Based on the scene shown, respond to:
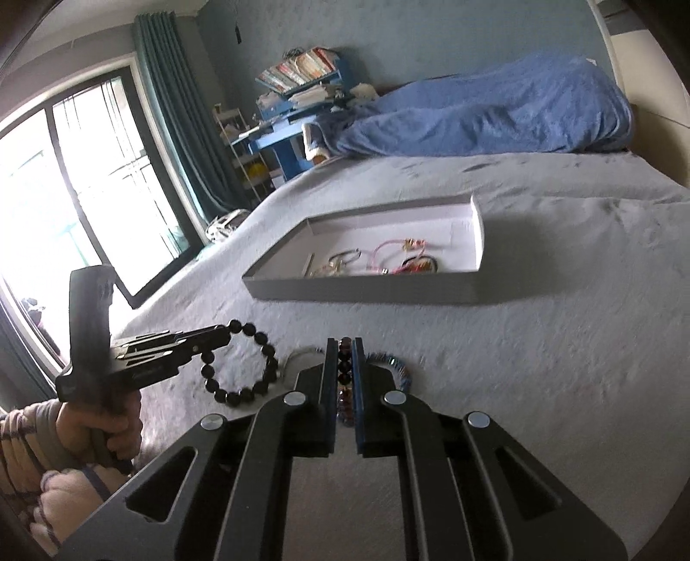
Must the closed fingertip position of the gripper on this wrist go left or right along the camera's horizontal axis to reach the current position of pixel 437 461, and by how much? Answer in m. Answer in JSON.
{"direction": "right", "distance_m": 0.022}

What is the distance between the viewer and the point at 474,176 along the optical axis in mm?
507

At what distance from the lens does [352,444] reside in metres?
0.152

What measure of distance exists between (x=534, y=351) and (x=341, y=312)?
190 mm

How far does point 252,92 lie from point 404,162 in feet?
6.021

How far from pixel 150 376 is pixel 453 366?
0.226 m

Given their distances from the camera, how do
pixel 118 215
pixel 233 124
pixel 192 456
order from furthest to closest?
pixel 233 124 > pixel 118 215 > pixel 192 456

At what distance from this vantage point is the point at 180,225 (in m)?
1.910

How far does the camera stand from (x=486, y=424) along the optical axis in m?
0.061

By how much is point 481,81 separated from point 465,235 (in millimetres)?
984

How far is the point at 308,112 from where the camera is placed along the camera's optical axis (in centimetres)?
130.1

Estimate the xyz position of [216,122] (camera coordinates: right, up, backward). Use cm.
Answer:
(-107.6, 138.1, -179.4)

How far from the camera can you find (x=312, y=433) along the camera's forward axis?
0.219ft

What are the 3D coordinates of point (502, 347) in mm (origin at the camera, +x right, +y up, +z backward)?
(124, -50, -174)

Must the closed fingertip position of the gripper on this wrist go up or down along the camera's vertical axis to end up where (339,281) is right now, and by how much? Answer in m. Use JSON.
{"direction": "up", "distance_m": 0.038}

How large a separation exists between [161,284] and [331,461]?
7.372 ft

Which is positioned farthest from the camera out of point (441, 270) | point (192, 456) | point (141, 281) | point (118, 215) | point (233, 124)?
point (233, 124)

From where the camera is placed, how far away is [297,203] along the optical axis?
720mm

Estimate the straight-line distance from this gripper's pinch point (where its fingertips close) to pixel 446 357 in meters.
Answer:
0.102

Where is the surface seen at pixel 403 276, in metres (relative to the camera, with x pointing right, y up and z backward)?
(0.055, 0.006, -0.232)

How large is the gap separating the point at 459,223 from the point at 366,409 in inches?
13.19

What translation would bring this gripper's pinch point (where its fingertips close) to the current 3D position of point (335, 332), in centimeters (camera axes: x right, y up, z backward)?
(-0.7, -1.1, -12.6)

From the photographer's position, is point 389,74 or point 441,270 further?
point 389,74

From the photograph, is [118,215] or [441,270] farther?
[118,215]

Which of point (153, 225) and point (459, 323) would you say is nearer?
point (459, 323)

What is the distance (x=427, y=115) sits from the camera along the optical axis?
0.839 metres

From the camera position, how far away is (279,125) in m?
1.477
